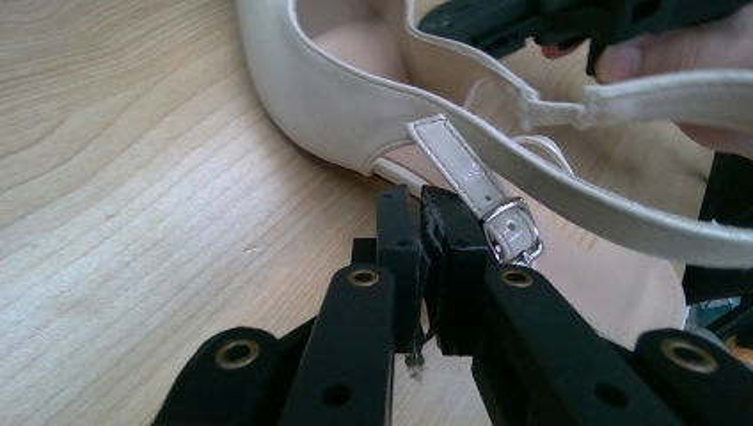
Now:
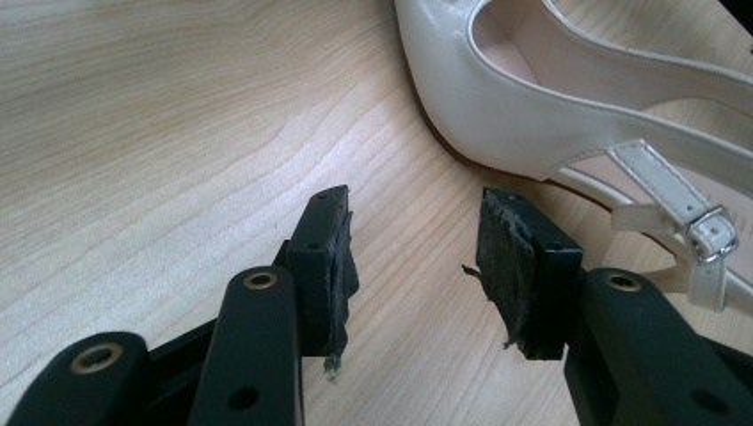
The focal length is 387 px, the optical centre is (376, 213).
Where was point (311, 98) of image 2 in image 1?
[108, 87]
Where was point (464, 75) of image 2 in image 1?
[282, 54]
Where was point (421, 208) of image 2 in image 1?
[246, 211]
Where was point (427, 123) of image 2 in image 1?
[266, 112]
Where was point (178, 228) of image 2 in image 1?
out of view
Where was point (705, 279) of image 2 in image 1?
hidden
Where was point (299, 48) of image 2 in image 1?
[99, 29]
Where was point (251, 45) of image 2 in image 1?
[26, 23]
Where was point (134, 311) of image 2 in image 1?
out of view
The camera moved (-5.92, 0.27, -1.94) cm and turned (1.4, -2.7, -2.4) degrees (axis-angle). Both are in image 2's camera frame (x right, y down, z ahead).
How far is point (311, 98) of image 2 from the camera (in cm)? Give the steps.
Match in image 1: (108, 87)
Lens distortion: small
Corrected for the turn = (108, 87) rotated by (-1.4, 2.7, 2.4) degrees = (141, 91)
Shift in x = 141 − 311 = -170 px
Pixels from centre = 141 − 376 = -235 px
Depth = (focal length × move right − pixels from centre × move ahead) / shift = (387 × (-5.92) − (-235) × (-1.94)) / (-170) = (-2291.04 − 455.9) / (-170) = -2746.94 / (-170) = 16.2 cm
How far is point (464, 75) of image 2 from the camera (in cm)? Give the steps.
Match in image 1: (282, 54)
Lens distortion: small
Corrected for the turn = (282, 54) rotated by (-1.4, 2.7, 2.4) degrees = (308, 63)
Shift in x = 308 − 464 = -156 px
Pixels from centre = 308 − 376 = -68 px
Depth = (focal length × move right − pixels from centre × move ahead) / shift = (387 × (-5.92) − (-68) × (-1.94)) / (-156) = (-2291.04 − 131.92) / (-156) = -2422.96 / (-156) = 15.5 cm
